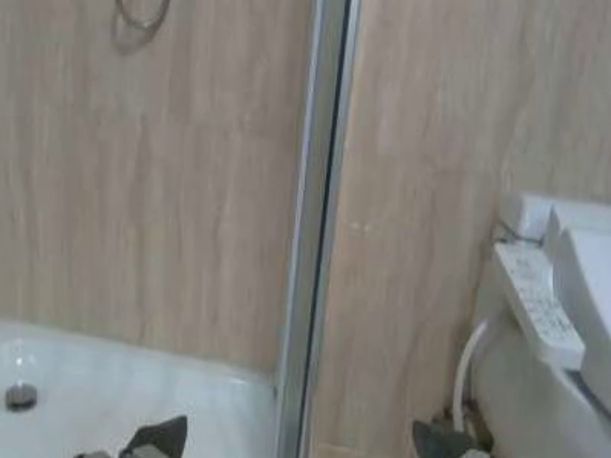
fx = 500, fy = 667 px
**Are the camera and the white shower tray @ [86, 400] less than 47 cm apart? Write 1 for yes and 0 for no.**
0

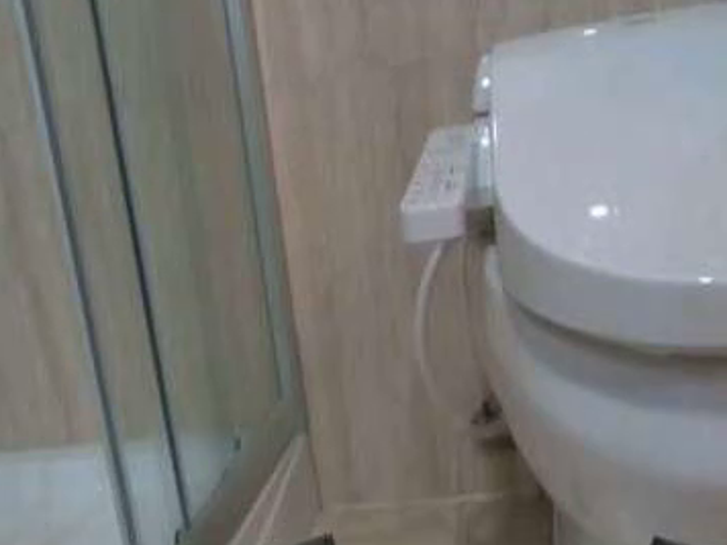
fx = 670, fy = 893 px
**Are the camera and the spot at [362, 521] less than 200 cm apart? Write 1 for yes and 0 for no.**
1

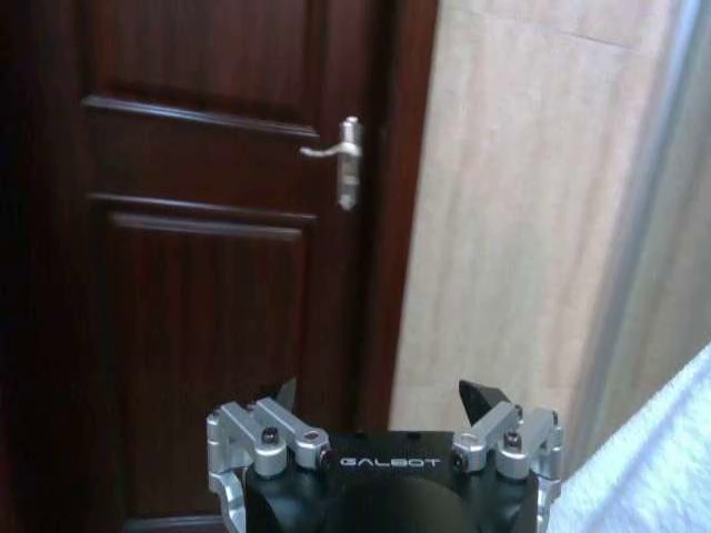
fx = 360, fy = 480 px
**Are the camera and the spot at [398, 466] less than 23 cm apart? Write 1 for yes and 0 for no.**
1

